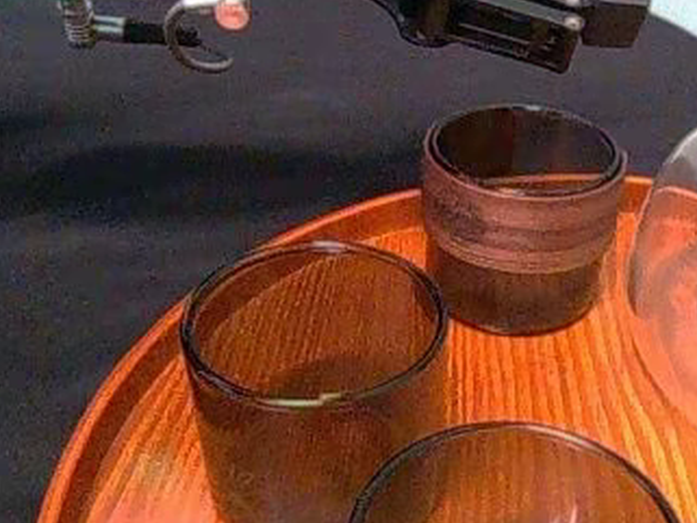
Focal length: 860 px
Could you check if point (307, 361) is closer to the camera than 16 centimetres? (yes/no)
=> no
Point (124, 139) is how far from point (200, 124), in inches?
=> 1.5 inches
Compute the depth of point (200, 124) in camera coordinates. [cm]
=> 46.5 centimetres
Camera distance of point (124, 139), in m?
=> 0.452 metres
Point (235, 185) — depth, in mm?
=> 410 millimetres
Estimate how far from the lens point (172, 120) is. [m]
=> 0.471 metres
